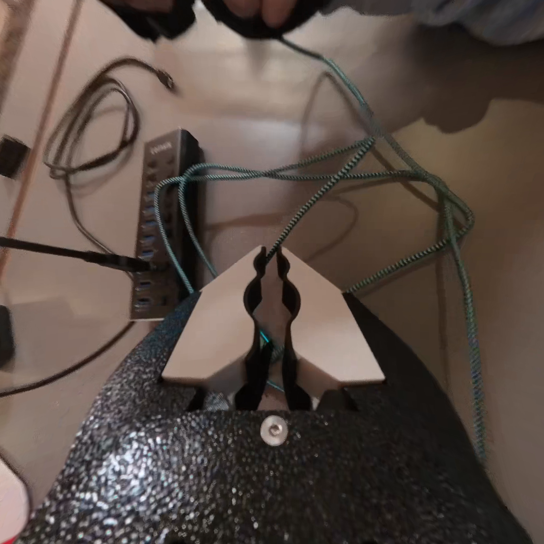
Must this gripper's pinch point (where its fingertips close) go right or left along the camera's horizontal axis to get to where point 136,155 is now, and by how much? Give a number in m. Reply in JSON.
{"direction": "left", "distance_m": 0.152}

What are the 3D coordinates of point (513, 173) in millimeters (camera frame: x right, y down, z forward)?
(137, -56, 130)

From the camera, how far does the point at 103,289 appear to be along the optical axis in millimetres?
239

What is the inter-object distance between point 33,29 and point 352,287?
2.430 ft

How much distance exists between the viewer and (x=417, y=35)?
162 mm

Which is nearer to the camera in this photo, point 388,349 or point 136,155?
point 388,349

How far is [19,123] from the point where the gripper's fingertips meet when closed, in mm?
536

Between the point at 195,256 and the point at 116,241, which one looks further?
the point at 116,241

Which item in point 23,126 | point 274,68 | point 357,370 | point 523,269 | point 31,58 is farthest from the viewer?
point 31,58

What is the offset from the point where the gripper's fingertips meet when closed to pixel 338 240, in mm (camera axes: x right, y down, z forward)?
(46, -7, 7)

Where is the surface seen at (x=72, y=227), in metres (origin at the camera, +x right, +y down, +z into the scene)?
(-0.243, -0.055, 0.278)

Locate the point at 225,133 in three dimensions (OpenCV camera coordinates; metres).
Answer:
(-0.043, -0.130, 0.214)

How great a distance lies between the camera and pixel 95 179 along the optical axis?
277 millimetres

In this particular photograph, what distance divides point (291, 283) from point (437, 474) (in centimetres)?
7.0

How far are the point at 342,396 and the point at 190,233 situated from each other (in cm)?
16.0

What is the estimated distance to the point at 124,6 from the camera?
90 millimetres

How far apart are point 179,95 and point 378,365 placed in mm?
312

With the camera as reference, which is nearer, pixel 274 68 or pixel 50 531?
pixel 50 531

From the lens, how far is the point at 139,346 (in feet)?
0.238

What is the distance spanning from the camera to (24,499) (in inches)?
8.74

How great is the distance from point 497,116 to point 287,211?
138 mm

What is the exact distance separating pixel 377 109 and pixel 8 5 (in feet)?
16.124

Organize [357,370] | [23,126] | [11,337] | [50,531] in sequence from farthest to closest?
[23,126] > [11,337] > [357,370] > [50,531]

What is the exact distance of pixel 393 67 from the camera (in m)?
0.165

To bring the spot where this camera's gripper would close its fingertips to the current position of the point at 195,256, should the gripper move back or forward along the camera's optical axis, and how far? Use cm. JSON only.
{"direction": "forward", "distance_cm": 4.7}

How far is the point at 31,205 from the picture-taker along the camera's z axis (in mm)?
322

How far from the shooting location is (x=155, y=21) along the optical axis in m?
0.095
